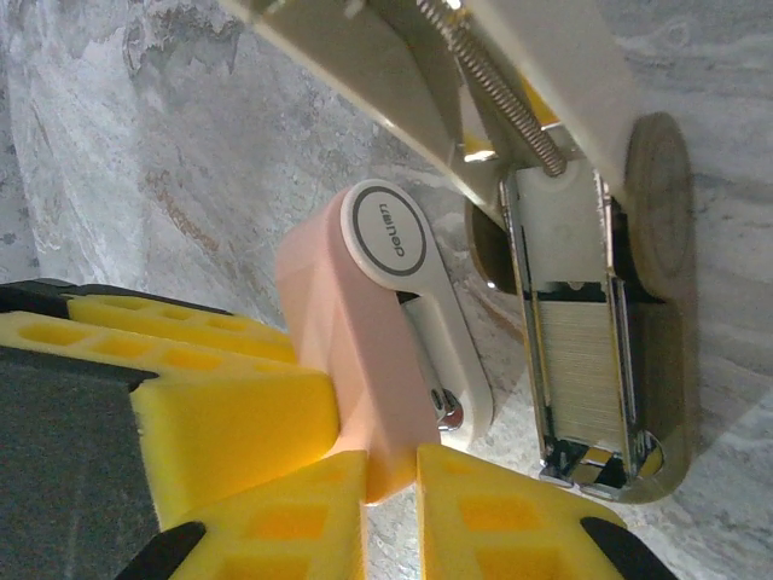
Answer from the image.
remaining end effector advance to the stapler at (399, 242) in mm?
Around 29 mm
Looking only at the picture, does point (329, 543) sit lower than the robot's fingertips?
Yes
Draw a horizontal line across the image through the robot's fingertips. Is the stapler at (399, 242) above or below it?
Above
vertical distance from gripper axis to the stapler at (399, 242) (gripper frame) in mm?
Up by 37 mm
